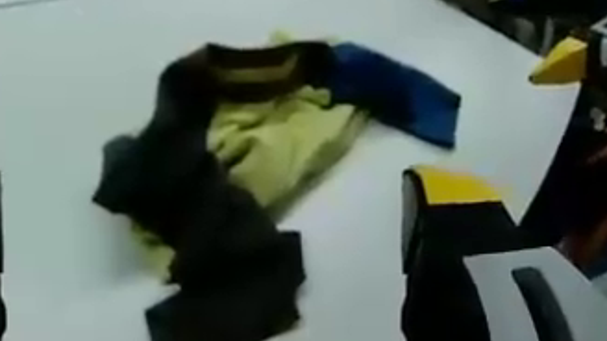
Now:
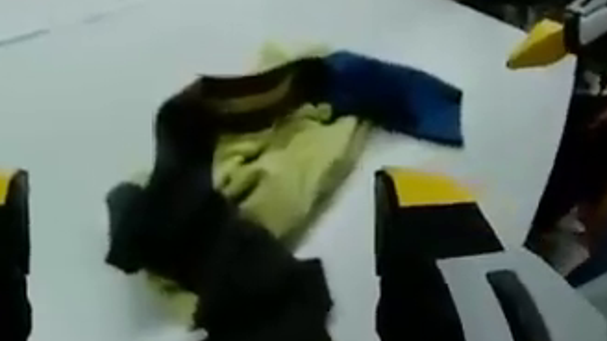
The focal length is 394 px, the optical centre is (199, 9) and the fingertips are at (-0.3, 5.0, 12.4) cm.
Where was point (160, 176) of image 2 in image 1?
[156, 132]
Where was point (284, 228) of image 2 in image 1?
[269, 199]
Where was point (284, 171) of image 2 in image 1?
[276, 144]
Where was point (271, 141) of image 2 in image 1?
[268, 115]
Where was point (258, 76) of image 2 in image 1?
[264, 51]
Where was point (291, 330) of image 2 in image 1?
[258, 299]
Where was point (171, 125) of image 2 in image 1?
[173, 86]
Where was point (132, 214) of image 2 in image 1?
[126, 167]
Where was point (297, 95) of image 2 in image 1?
[300, 75]
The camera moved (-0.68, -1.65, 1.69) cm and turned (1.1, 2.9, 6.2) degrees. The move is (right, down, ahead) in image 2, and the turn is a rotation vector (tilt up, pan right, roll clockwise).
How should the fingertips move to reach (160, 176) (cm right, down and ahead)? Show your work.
In image 1: (156, 132)
Lens distortion: too large to triangulate
Depth ≈ 21.5 cm
Right of the camera ≈ -2.3 cm
Down from the camera ≈ 9.8 cm
From the fingertips = (right, down, depth) - fingertips = (-2.3, 9.8, 21.5) - (-0.3, 5.0, 12.4) = (-2.0, 4.8, 9.1) cm
Between the fingers? no
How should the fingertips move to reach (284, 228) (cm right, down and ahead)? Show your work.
In image 1: (269, 199)
Lens distortion: too large to triangulate
Depth ≈ 23.1 cm
Right of the camera ≈ 5.7 cm
Down from the camera ≈ 14.7 cm
From the fingertips = (right, down, depth) - fingertips = (5.7, 14.7, 23.1) - (-0.3, 5.0, 12.4) = (6.0, 9.7, 10.7) cm
Between the fingers? no
